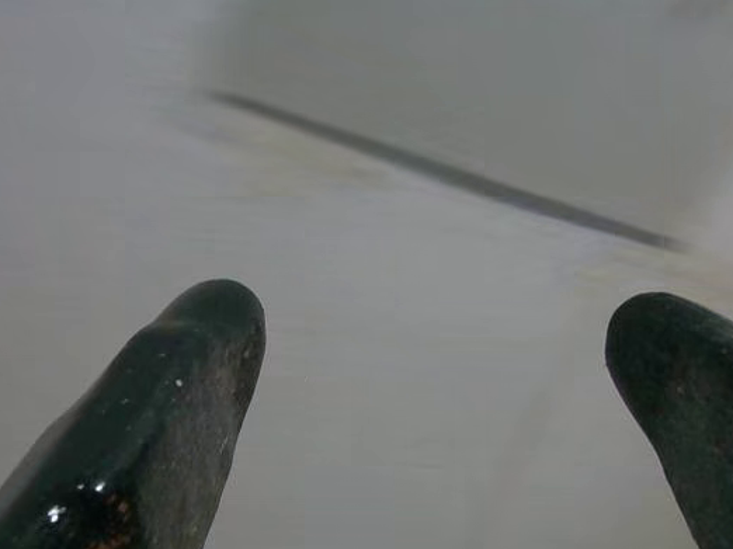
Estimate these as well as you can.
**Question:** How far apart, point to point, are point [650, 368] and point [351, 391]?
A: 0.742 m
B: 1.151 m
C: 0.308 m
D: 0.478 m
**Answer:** C

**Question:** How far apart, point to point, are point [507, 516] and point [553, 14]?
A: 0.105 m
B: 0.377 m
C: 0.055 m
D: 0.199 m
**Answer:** B

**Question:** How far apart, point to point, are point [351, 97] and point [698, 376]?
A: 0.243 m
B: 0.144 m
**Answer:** A

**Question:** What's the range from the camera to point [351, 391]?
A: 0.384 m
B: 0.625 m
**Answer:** A

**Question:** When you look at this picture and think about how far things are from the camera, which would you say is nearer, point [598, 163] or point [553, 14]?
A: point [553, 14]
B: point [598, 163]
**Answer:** A

